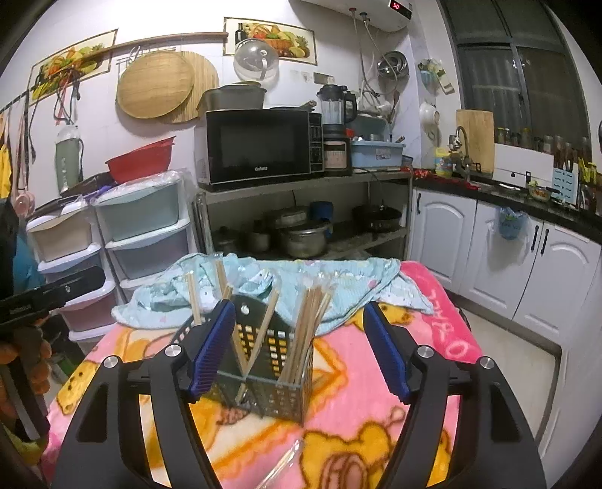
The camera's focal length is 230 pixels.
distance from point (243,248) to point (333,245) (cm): 44.6
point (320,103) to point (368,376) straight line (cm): 106.7
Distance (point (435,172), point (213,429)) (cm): 193.4
